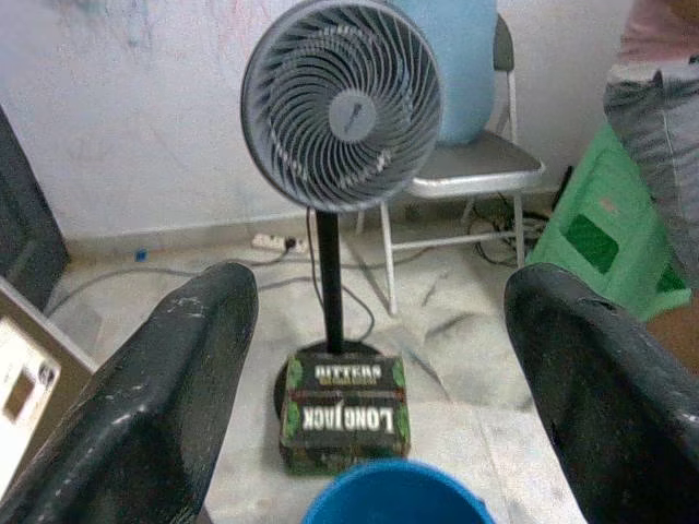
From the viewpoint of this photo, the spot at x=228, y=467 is 85.4 cm away.
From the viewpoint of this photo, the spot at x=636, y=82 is 74.8 cm away.
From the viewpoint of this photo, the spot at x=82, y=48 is 104.5 cm away.
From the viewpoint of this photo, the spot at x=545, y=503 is 81.8 cm away.
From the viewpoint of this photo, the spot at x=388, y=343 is 110.5 cm away.
